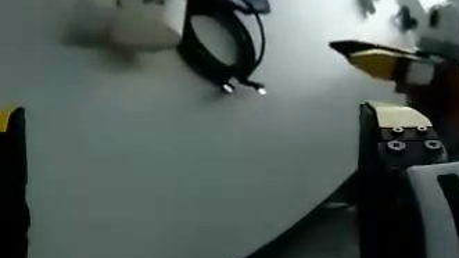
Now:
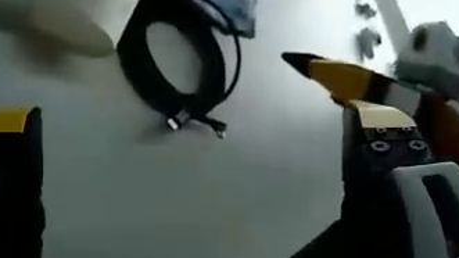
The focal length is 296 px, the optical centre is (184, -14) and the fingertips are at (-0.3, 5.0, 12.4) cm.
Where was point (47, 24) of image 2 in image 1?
[127, 35]
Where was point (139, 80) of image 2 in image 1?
[194, 61]
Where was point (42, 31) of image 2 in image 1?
[121, 41]
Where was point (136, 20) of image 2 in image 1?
[186, 17]
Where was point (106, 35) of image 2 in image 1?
[177, 33]
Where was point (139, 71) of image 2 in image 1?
[194, 54]
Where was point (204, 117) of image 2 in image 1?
[246, 80]
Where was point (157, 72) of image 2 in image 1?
[207, 53]
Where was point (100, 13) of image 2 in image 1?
[169, 18]
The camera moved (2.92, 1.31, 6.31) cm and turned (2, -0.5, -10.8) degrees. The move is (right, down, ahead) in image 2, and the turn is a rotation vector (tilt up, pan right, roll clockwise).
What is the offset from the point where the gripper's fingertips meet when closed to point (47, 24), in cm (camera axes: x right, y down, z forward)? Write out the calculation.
In image 1: (127, 35)
Lens distortion: too large to triangulate
Depth ≈ 14.9 cm
Right of the camera ≈ -7.5 cm
Down from the camera ≈ 2.1 cm
Offset = (right, down, depth) − fingertips = (-7.5, 2.1, 14.9) − (-0.3, 5.0, 12.4) = (-7.2, -2.9, 2.5) cm
If I closed now, would that point be between the fingertips? no
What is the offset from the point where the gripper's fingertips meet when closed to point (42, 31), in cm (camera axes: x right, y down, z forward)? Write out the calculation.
In image 1: (121, 41)
Lens distortion: too large to triangulate
Depth ≈ 15.7 cm
Right of the camera ≈ -8.3 cm
Down from the camera ≈ 2.6 cm
Offset = (right, down, depth) − fingertips = (-8.3, 2.6, 15.7) − (-0.3, 5.0, 12.4) = (-8.0, -2.4, 3.3) cm
If I closed now, would that point be between the fingertips? no
